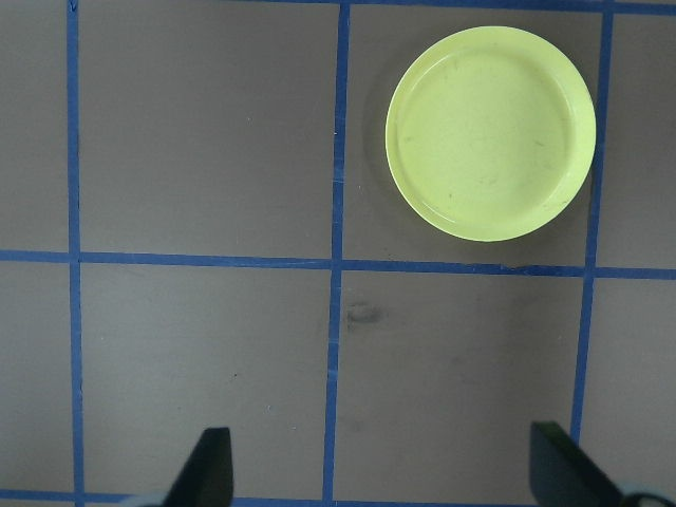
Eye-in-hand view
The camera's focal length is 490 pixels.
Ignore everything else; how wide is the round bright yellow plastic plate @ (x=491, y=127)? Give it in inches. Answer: 7.2 in
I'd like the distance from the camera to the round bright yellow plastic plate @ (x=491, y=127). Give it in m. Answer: 0.438 m
